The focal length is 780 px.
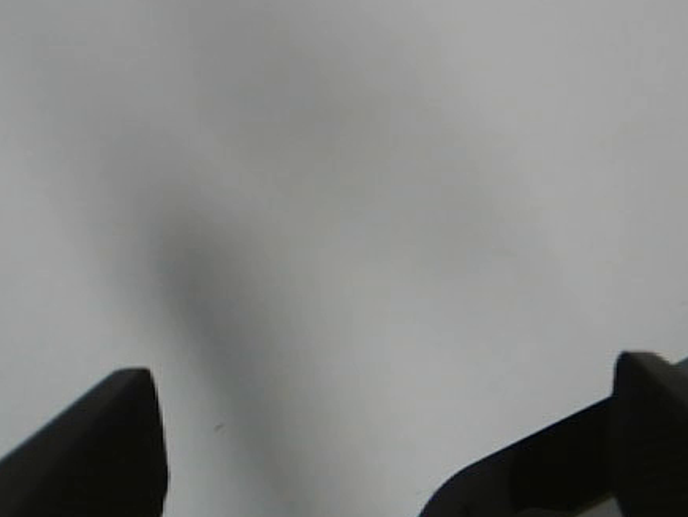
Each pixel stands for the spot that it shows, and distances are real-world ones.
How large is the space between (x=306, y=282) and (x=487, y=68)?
0.116m

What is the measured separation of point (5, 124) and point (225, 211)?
0.085 meters

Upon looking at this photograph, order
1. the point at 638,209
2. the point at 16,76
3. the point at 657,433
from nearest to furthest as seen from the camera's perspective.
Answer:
the point at 657,433 → the point at 16,76 → the point at 638,209

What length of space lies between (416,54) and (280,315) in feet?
0.391

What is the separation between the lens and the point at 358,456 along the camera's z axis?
321 millimetres

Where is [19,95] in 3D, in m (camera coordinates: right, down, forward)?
(-0.119, -0.060, 0.296)

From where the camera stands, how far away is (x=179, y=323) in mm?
308

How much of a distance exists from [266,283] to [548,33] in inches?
6.15

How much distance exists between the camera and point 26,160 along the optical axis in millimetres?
298

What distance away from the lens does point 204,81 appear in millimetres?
304

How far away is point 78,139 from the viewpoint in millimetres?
300

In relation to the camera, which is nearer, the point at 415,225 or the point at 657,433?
the point at 657,433

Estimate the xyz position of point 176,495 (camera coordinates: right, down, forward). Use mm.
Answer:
(-65, 92, 311)

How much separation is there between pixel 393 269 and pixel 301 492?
0.097 metres

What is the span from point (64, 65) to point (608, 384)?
25.5cm

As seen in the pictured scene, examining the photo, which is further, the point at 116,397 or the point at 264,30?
the point at 264,30

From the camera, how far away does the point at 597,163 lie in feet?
1.077

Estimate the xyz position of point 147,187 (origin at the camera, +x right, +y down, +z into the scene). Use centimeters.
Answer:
(-7.5, -2.7, 30.4)

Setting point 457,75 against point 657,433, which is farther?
point 457,75

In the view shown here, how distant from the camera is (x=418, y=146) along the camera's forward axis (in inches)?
12.48

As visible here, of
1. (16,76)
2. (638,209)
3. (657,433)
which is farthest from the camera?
(638,209)

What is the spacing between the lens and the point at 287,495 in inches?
12.49

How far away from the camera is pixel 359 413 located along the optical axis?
1.050 feet
